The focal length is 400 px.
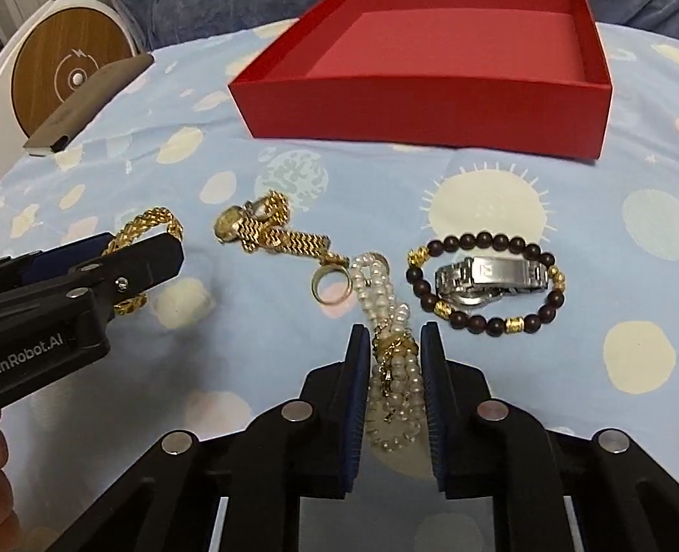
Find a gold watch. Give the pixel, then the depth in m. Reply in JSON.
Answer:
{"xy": [271, 232], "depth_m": 0.220}

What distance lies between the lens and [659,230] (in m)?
0.15

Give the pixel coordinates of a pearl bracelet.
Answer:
(387,323)

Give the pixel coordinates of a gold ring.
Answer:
(331, 288)

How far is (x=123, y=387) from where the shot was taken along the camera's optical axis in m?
0.19

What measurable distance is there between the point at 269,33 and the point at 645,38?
41.8 cm

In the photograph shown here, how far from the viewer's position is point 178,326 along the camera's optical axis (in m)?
0.20

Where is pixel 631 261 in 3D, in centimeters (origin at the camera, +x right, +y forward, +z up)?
(13.7, 15.1, 0.3)

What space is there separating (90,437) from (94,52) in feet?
3.96

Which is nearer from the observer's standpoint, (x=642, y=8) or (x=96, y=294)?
(x=96, y=294)

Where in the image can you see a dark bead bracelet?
(484, 281)

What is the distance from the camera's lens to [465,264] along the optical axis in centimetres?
16.1

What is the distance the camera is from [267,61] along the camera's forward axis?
0.27m

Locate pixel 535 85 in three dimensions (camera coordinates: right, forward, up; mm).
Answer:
(95, 162, 93)

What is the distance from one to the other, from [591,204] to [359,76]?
0.476 ft

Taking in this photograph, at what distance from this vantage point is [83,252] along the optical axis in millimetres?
173

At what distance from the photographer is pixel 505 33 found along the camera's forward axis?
0.28 meters

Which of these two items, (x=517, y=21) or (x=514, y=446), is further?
(x=517, y=21)

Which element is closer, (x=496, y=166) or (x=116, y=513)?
(x=116, y=513)

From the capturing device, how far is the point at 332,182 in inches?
9.01

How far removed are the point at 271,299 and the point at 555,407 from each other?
139 millimetres
